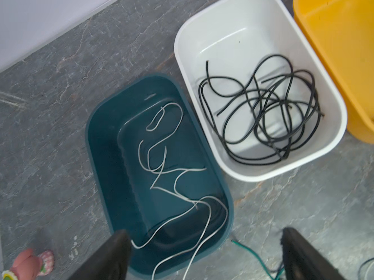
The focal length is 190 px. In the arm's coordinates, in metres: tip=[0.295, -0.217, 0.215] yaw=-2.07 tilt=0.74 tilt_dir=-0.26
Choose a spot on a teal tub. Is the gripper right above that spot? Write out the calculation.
Teal tub: at (103, 148)
Where the gripper would land: (225, 209)
Offset right in the image ≈ -0.194 m
Offset up in the image ≈ 0.082 m
Image right, in the arm's axes = (cos(yaw), sin(yaw)) = (cos(-2.07), sin(-2.07)) = (-0.479, -0.878)
Image up, in the arm's axes = (-sin(yaw), cos(yaw)) = (0.878, -0.479)
Move = offset right · image right + offset up · image up = -0.194 · (-0.479, -0.878) + 0.082 · (0.878, -0.479) = (0.165, 0.131) m
Goal = tip + move = (0.295, -0.217) + (0.165, 0.131) = (0.460, -0.086) m
Distance to move = √(0.165² + 0.131²) = 0.211 m
Lined up (within 0.02 m)? 0.211 ≥ 0.02, so no
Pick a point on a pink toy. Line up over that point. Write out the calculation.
Pink toy: at (24, 271)
Where the gripper would land: (225, 209)
Offset right in the image ≈ -0.311 m
Offset up in the image ≈ -0.091 m
Image right, in the arm's axes = (cos(yaw), sin(yaw)) = (cos(-2.07), sin(-2.07)) = (-0.479, -0.878)
Image up, in the arm's axes = (-sin(yaw), cos(yaw)) = (0.878, -0.479)
Move = offset right · image right + offset up · image up = -0.311 · (-0.479, -0.878) + (-0.091) · (0.878, -0.479) = (0.069, 0.317) m
Goal = tip + move = (0.295, -0.217) + (0.069, 0.317) = (0.364, 0.100) m
Distance to move = √(0.069² + 0.317²) = 0.324 m
Lined up already (within 0.02 m)? 0.324 ≥ 0.02, so no
